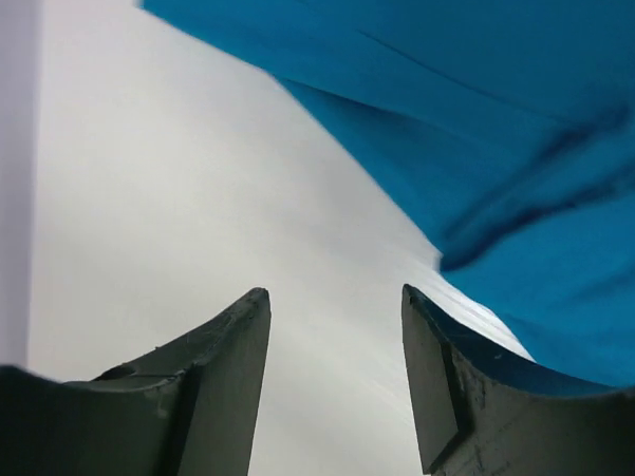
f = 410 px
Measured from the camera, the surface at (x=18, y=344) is 0.45m away.
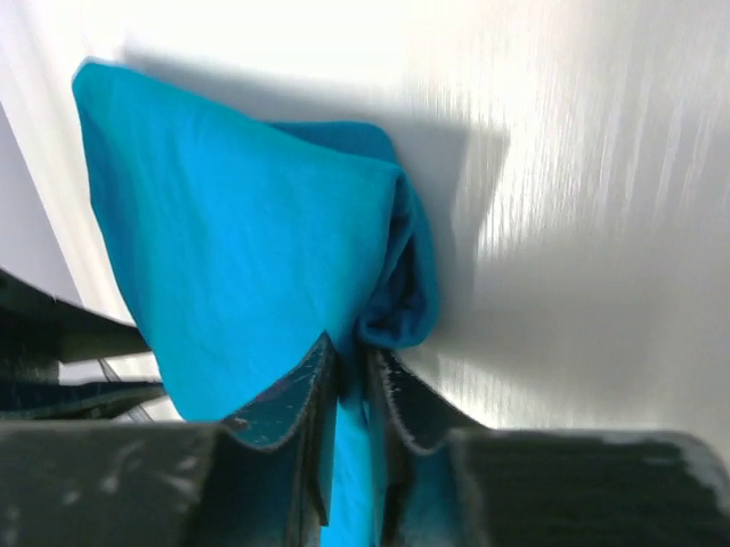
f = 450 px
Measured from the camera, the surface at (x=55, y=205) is 0.52m away.
